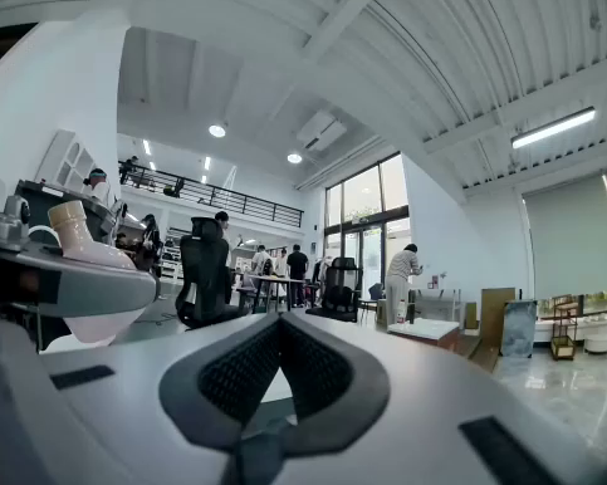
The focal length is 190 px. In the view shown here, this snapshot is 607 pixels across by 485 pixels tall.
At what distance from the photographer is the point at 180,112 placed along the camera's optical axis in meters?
4.673

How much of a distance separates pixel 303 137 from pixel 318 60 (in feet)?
15.555

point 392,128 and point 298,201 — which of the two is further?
point 298,201

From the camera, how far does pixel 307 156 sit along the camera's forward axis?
21.656 feet

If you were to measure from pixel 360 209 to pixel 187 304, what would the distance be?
5544 millimetres

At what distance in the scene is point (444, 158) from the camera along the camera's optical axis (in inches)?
91.07

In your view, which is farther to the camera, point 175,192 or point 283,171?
point 283,171

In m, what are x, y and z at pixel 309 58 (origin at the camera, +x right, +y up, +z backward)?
(0.091, 1.401, -1.071)

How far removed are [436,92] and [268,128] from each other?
5.550m

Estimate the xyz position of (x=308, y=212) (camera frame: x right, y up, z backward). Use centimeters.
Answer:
(21.1, 115.9, -745.0)

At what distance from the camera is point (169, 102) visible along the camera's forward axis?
166.41 inches

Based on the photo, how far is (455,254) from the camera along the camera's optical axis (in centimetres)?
324.6

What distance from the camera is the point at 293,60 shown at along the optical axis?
1.088 m

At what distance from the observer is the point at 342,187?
6.674m

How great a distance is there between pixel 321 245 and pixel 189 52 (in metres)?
7.234

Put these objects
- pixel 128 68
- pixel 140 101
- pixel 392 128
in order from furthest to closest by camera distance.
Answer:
pixel 140 101
pixel 128 68
pixel 392 128

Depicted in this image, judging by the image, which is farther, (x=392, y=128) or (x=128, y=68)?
(x=128, y=68)

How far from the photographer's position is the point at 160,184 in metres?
5.167

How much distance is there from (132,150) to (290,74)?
6.990 m

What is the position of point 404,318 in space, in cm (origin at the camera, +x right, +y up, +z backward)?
(81.0, -61.9, -143.5)

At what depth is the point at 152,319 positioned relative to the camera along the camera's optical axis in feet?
6.429

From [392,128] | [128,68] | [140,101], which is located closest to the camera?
[392,128]

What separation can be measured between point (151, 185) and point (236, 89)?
409.3 cm
